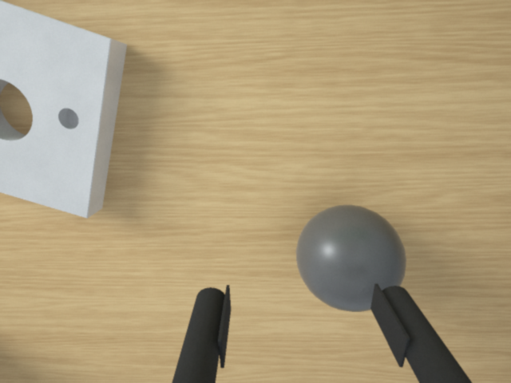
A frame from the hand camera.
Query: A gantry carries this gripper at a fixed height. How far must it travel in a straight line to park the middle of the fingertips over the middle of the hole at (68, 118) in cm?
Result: 16 centimetres.
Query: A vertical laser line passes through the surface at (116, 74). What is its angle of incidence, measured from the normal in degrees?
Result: 90°.
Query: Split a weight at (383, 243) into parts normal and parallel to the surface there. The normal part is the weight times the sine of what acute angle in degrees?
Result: 41°.
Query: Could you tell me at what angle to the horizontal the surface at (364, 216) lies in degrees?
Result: 76°.
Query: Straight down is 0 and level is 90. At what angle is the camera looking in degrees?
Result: 19°.
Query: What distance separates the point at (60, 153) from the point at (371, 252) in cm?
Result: 20 centimetres.
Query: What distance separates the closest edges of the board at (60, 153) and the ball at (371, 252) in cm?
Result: 14 centimetres.
